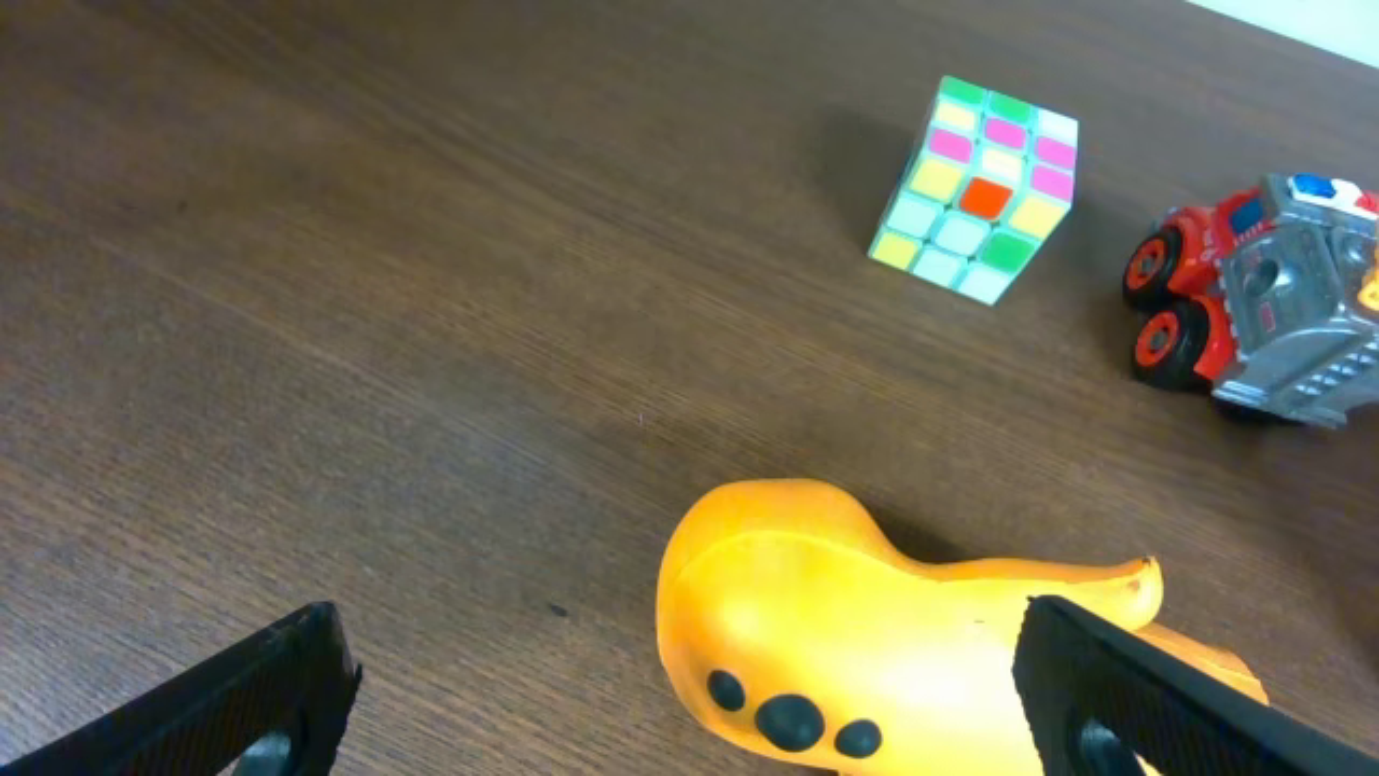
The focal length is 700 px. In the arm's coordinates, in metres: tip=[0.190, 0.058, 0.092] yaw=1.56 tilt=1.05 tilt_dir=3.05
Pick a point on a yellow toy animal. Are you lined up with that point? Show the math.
Yellow toy animal: pixel (834, 643)
Going straight down, the gripper lands at: (629, 741)
Gap right in the picture ≈ 0.039 m
Gap up in the picture ≈ 0.012 m
Picture right, in the arm's axes = (cos(yaw), sin(yaw)) = (cos(1.56), sin(1.56)) = (0.011, 1.000)
Picture up, in the arm's axes = (-sin(yaw), cos(yaw)) = (-1.000, 0.011)
Move = gap right × picture right + gap up × picture up = 0.039 × (0.011, 1.000) + 0.012 × (-1.000, 0.011) = (-0.012, 0.039) m
Goal = tip + move = (0.190, 0.058) + (-0.012, 0.039) = (0.178, 0.097) m
Length of the move = √((-0.012)² + 0.039²) = 0.041 m
Lined up (within 0.02 m)? 0.041 ≥ 0.02, so no
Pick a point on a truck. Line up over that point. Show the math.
Truck: pixel (1252, 279)
Going straight down, the gripper lands at: (629, 741)
Gap right in the picture ≈ 0.200 m
Gap up in the picture ≈ 0.140 m
Picture right, in the arm's axes = (cos(yaw), sin(yaw)) = (cos(1.56), sin(1.56)) = (0.011, 1.000)
Picture up, in the arm's axes = (-sin(yaw), cos(yaw)) = (-1.000, 0.011)
Move = gap right × picture right + gap up × picture up = 0.200 × (0.011, 1.000) + 0.140 × (-1.000, 0.011) = (-0.138, 0.202) m
Goal = tip + move = (0.190, 0.058) + (-0.138, 0.202) = (0.052, 0.260) m
Length of the move = √((-0.138)² + 0.202²) = 0.245 m
Already lined up (within 0.02 m)? 0.245 ≥ 0.02, so no
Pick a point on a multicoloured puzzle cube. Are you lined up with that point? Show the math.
Multicoloured puzzle cube: pixel (979, 205)
Going straight down, the gripper lands at: (629, 741)
Gap right in the picture ≈ 0.114 m
Gap up in the picture ≈ 0.174 m
Picture right, in the arm's axes = (cos(yaw), sin(yaw)) = (cos(1.56), sin(1.56)) = (0.011, 1.000)
Picture up, in the arm's axes = (-sin(yaw), cos(yaw)) = (-1.000, 0.011)
Move = gap right × picture right + gap up × picture up = 0.114 × (0.011, 1.000) + 0.174 × (-1.000, 0.011) = (-0.173, 0.116) m
Goal = tip + move = (0.190, 0.058) + (-0.173, 0.116) = (0.017, 0.174) m
Length of the move = √((-0.173)² + 0.116²) = 0.208 m
Lined up (within 0.02 m)? 0.208 ≥ 0.02, so no
